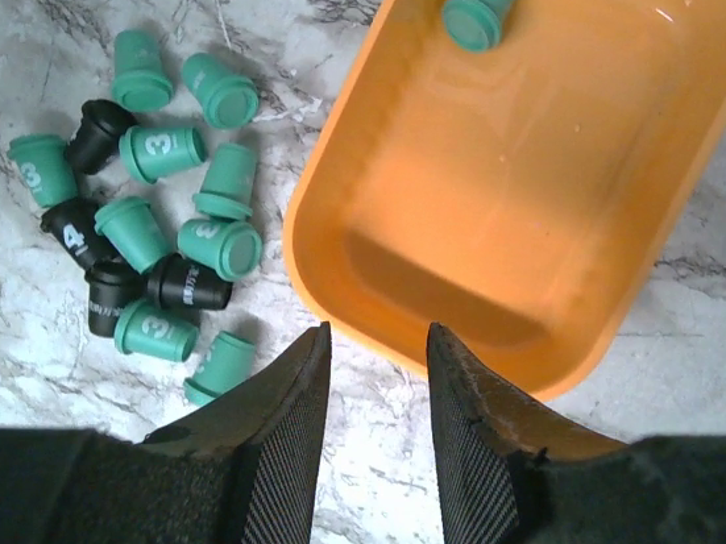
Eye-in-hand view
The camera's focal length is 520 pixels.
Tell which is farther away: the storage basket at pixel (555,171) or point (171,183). point (171,183)
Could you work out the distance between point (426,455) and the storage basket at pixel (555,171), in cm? 18.2
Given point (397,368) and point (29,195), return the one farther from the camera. point (29,195)
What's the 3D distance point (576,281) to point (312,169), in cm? 15.7
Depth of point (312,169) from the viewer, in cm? 25.5
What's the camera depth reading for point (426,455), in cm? 30.7
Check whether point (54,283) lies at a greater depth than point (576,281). Yes
